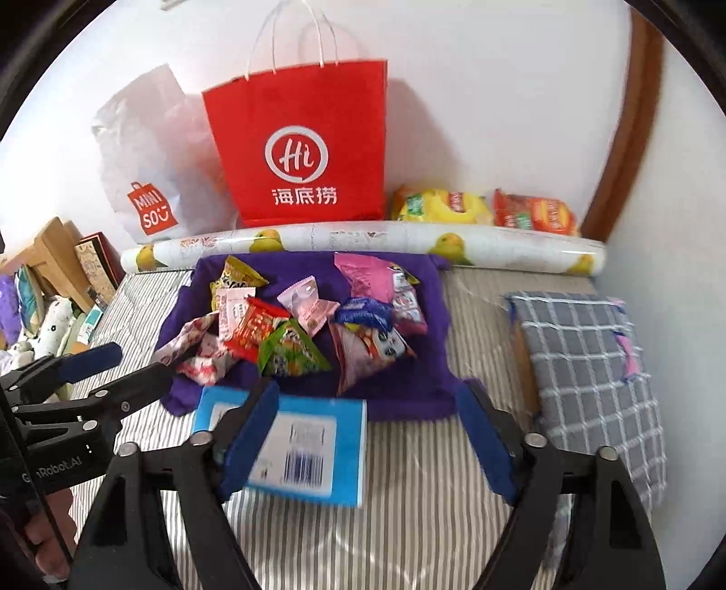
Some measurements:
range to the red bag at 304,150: 301 mm
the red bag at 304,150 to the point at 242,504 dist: 404 mm
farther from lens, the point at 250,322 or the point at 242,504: the point at 250,322
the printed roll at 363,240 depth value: 354 mm
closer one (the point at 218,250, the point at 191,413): the point at 191,413
